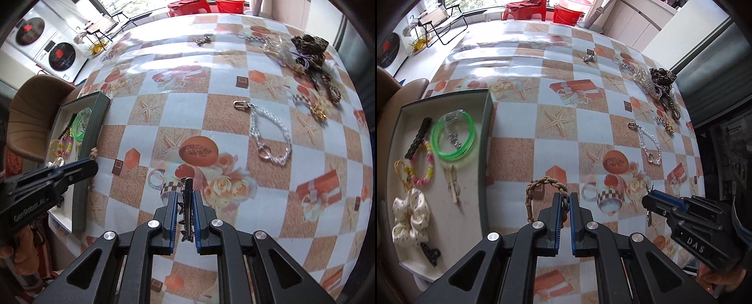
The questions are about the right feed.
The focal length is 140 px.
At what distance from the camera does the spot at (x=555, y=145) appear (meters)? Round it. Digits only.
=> 0.21
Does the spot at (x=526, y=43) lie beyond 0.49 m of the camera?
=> No.
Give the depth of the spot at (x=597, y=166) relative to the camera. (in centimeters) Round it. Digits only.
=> 22
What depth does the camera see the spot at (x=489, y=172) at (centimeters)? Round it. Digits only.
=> 18
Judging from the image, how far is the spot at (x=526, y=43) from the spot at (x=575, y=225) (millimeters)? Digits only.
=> 379
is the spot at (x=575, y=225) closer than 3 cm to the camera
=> No.
